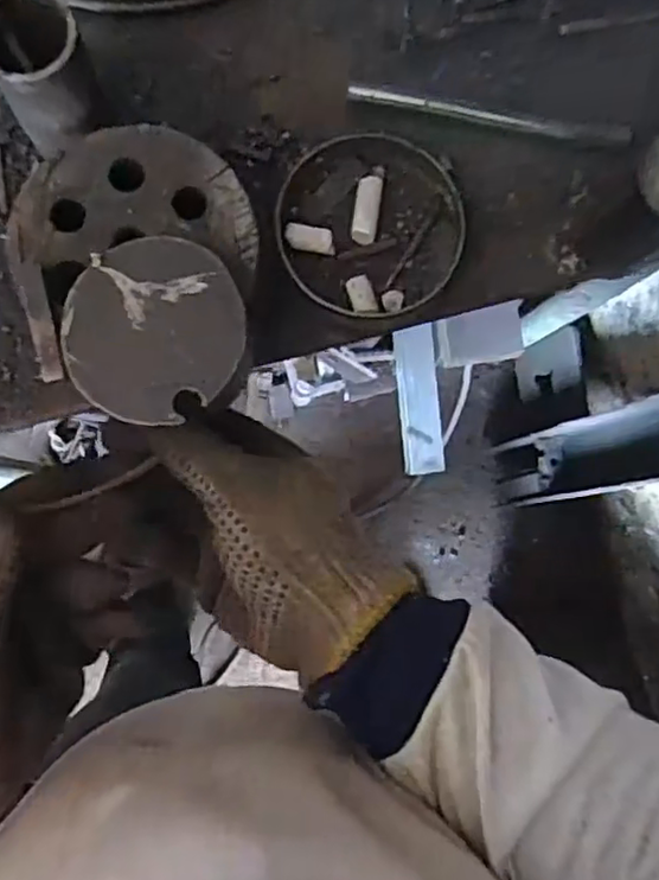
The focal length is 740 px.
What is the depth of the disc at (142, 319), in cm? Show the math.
Edge pixels: (150, 236), (150, 427)
Real size ≈ 7.4 cm
Size in pixels = 427 − 236 = 191 px
Distance = focal length × real size / size in pixels = 740 × 7.4 / 191 = 28.7 cm
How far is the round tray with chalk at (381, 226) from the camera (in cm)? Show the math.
Edge pixels: (272, 221), (467, 221)
Real size ≈ 9.5 cm
Size in pixels = 467 − 272 = 195 px
Distance = focal length × real size / size in pixels = 740 × 9.5 / 195 = 36.1 cm
